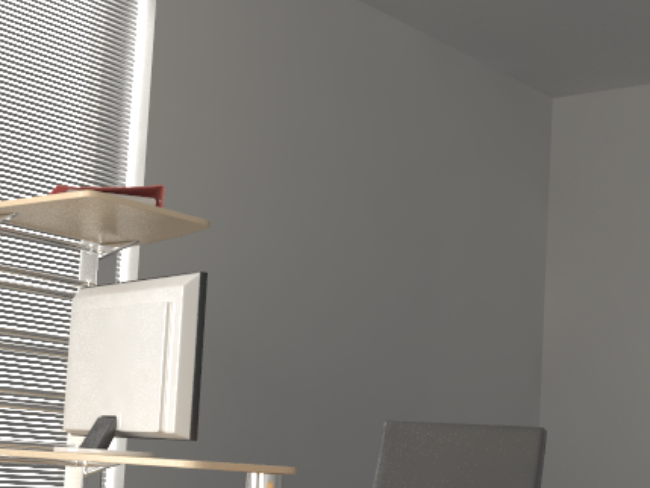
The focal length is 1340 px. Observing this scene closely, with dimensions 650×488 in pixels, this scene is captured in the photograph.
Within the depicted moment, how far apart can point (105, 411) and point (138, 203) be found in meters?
0.49

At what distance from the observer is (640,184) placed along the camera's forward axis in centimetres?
720

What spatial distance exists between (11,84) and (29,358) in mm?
947

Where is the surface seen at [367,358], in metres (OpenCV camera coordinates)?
(0.19, 0.52, 6.07)

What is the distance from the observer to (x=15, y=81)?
182 inches

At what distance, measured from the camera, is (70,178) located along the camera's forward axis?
188 inches

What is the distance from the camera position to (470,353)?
678cm

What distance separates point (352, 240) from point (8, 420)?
2.04 m

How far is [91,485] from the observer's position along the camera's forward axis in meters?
3.54

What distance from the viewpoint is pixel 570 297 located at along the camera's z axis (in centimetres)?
732

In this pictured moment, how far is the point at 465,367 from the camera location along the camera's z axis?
6.74 meters

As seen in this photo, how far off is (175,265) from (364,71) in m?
1.56

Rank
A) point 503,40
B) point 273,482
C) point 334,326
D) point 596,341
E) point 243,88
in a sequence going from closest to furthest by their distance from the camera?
1. point 273,482
2. point 243,88
3. point 334,326
4. point 503,40
5. point 596,341

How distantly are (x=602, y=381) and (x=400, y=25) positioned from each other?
2.17 metres

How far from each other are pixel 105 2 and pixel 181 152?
0.62 m

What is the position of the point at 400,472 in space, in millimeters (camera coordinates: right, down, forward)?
(223, 672, 3957)

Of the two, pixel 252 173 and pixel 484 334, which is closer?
pixel 252 173

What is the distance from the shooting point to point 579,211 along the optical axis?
7383 millimetres

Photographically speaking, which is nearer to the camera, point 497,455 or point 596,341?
point 497,455

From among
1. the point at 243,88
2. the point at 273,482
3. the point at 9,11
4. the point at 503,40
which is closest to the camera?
the point at 273,482

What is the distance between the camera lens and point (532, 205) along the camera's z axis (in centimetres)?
736

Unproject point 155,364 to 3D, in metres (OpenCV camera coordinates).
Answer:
(-0.38, 0.27, 2.97)

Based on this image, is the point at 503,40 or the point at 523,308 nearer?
the point at 503,40
